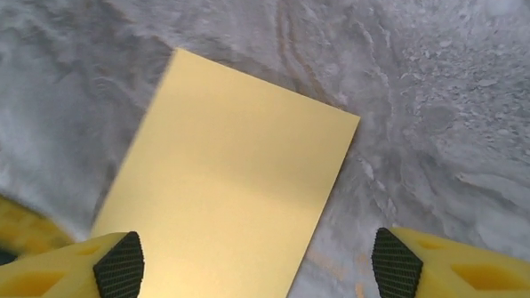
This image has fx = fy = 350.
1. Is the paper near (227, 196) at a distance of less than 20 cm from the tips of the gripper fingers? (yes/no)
yes
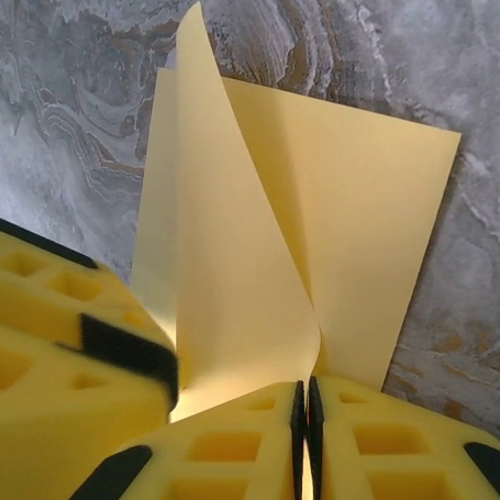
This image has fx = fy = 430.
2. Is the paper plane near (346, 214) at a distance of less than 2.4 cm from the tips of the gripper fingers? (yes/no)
no
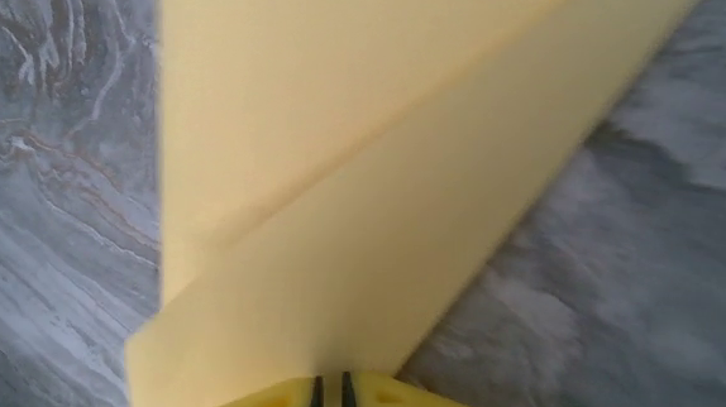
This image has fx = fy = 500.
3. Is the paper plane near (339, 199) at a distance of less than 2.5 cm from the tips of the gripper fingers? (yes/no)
no
